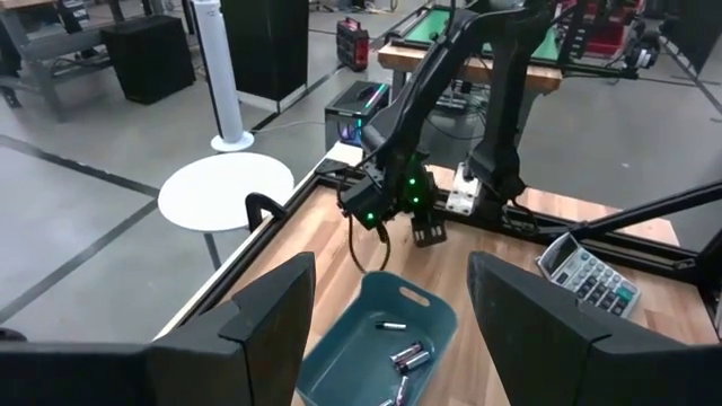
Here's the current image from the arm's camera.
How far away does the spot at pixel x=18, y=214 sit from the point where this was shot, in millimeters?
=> Estimated at 2065 mm.
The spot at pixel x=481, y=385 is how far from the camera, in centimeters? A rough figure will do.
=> I'd say 48 cm.
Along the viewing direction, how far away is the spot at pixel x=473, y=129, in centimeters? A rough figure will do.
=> Somewhere near 278 cm.
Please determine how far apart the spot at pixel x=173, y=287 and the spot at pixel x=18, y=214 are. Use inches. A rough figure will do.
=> Roughly 47 in in a straight line.
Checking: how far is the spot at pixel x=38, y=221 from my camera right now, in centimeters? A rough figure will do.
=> It's about 203 cm away.
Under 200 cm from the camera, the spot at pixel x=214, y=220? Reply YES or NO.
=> YES
